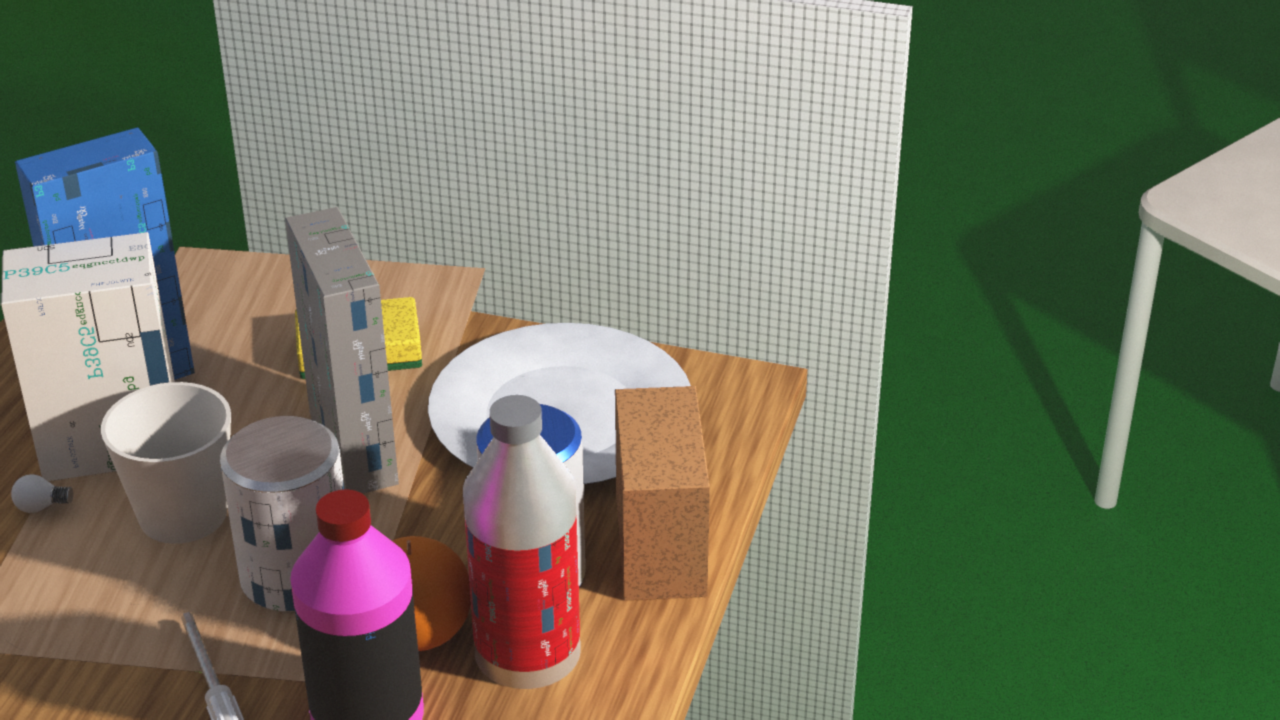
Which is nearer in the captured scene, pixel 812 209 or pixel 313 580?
pixel 313 580

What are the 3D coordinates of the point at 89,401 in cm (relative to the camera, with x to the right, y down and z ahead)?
(-37.6, 2.8, 139.1)

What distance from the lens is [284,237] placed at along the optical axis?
1998mm

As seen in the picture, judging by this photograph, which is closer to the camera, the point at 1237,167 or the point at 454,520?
the point at 454,520

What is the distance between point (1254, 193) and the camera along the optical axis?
2.389 meters

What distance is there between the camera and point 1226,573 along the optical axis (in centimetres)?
253.9

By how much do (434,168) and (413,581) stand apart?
721 mm

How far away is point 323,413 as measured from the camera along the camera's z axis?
142.1 cm

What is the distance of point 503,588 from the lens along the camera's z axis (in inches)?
47.78

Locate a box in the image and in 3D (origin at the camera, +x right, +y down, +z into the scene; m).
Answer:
(661,493), at (0.013, 0.083, 1.272)

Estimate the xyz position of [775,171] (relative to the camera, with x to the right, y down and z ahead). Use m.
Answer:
(0.119, -0.166, 1.791)

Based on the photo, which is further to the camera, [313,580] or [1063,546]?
[1063,546]

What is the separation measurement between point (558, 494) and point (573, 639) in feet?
0.391

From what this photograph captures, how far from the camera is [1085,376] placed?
112.81 inches

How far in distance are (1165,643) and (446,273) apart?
1202 mm

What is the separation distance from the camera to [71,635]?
4.268ft

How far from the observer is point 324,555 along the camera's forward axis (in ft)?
3.773

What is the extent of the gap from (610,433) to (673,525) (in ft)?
0.596

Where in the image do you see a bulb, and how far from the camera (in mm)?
(38, 494), 1382 mm
